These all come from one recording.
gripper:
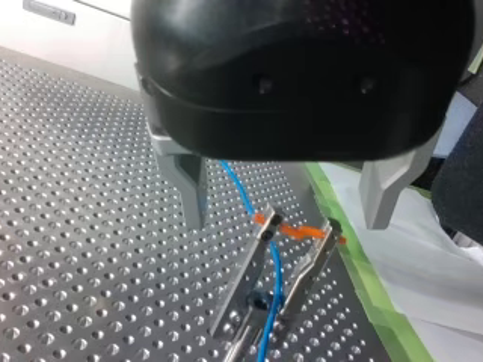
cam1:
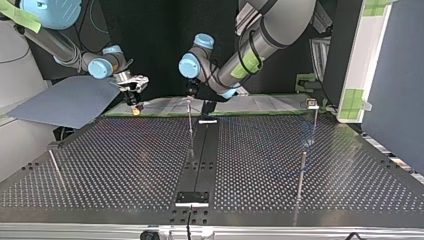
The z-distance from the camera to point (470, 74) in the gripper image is 121.5 centimetres.
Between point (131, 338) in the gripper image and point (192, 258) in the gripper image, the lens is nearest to point (131, 338) in the gripper image.
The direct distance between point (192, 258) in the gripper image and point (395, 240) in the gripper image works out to 35.4 centimetres.
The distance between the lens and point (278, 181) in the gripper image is 65.5 centimetres.
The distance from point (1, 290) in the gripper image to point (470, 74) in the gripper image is 123.9 centimetres.
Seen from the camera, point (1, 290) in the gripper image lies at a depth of 30.5 centimetres.
